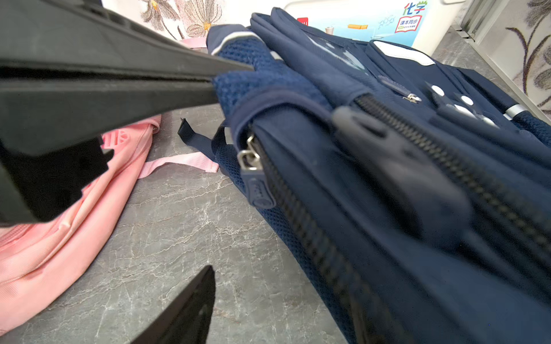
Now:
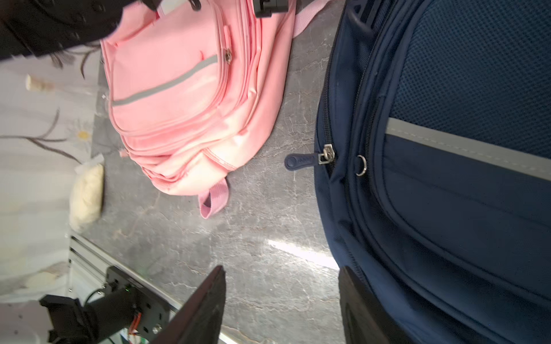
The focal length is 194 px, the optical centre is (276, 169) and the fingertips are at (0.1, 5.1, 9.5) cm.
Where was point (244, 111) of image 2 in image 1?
[42, 248]
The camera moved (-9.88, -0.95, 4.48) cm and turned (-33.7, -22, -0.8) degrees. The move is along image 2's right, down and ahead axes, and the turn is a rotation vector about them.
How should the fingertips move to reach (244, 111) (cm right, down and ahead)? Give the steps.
In image 1: (42, 248)
Lens distortion: small
With the camera's turn undone = (42, 248) rotated by (33.7, 22, 0.8) degrees = (176, 121)
Shift in x = 176 - 244 = -68 px
Pixels from centre = 176 - 276 = -100 px
Depth = (focal length * move right - pixels from centre * move ahead) / shift = (194 * (-9.88) - (-100) * 4.48) / (-68) = (-1916.72 - (-448)) / (-68) = -1468.72 / (-68) = 21.6 cm
Right of the camera: about -3.6 cm
Down from the camera: about -6.0 cm
Offset = (right, down, depth) - fingertips = (-3.6, -6.0, 21.6) - (0.1, 5.1, 9.5) = (-3.7, -11.1, 12.1) cm
Would the fingertips close on that exact spot? no
